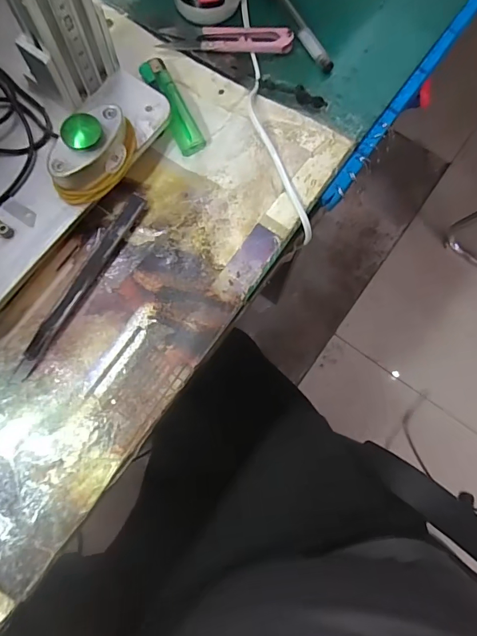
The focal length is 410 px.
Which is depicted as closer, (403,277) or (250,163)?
(250,163)

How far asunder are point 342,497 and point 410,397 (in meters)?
0.54

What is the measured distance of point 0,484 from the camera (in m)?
0.24

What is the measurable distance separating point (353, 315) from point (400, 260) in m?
0.19

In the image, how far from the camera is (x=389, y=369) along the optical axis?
967 millimetres

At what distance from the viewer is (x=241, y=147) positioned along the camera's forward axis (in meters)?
0.29

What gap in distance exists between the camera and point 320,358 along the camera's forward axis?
3.291ft

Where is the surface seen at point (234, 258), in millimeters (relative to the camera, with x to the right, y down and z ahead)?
(-2, -40, 275)

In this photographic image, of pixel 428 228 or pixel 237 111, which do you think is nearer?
pixel 237 111

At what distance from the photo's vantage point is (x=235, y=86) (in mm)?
306

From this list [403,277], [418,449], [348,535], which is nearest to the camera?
[348,535]

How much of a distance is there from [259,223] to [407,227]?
3.089 ft

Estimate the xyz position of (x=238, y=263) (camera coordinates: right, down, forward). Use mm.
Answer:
(0, -36, 274)

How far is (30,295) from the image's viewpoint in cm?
27.0

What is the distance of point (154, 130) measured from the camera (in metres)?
0.28

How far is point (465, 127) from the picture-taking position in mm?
1106

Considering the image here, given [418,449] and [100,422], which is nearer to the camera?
[100,422]

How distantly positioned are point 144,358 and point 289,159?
6.51 inches

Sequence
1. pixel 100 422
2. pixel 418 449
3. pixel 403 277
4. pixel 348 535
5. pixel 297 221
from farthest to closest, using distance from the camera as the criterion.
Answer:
pixel 403 277, pixel 418 449, pixel 348 535, pixel 297 221, pixel 100 422

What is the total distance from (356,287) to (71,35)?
0.89 metres

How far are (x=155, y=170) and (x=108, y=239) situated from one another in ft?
0.21

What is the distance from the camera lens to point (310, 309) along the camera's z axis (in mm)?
1028

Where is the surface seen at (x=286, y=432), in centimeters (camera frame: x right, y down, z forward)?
(5.2, 12.5, 45.4)
